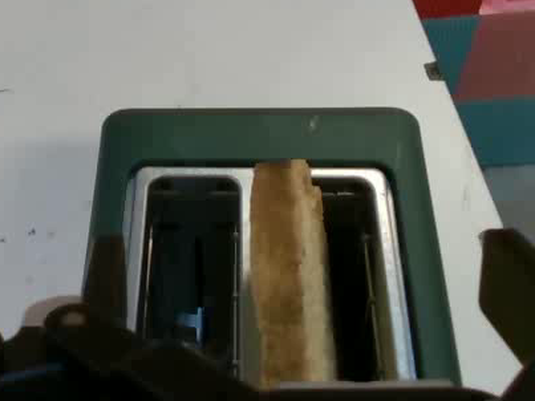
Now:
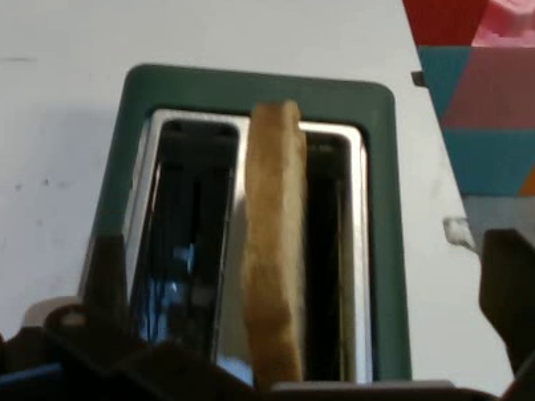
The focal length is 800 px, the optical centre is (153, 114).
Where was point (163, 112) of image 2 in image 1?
[149, 170]
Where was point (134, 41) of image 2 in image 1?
[116, 58]
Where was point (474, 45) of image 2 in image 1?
[482, 13]
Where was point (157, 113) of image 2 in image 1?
[142, 172]
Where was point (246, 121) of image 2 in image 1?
[247, 174]
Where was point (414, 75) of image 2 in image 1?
[428, 67]
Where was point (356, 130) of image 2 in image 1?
[379, 173]
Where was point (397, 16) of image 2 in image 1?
[402, 1]
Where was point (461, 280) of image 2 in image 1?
hidden
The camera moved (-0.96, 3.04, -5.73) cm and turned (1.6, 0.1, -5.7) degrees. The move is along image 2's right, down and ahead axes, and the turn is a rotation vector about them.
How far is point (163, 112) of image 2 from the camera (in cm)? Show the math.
In image 1: (149, 170)
Lens distortion: small
Without the rotation = (149, 170) rotated by (-1.6, -0.1, 5.7) degrees = (141, 192)
Shift in y = 192 − 112 = 80 px
Pixels from centre = 192 − 114 = 78 px
Depth = (focal length × move down − pixels from centre × move ahead) ÷ shift = (800 × 3.04 − 78 × (-5.73)) ÷ 80 = (2432 − (-446.94)) ÷ 80 = 2878.94 ÷ 80 = 36.0 cm
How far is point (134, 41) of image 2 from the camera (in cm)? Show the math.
In image 1: (116, 58)
Lens distortion: small
Without the rotation = (116, 58) rotated by (-1.6, -0.1, 5.7) degrees = (119, 77)
Shift in y = 77 − 41 = 36 px
Pixels from centre = 77 − 114 = -37 px
Depth = (focal length × move down − pixels from centre × move ahead) ÷ shift = (800 × 3.04 − (-37) × (-5.73)) ÷ 36 = (2432 − 212.01) ÷ 36 = 2219.99 ÷ 36 = 61.7 cm
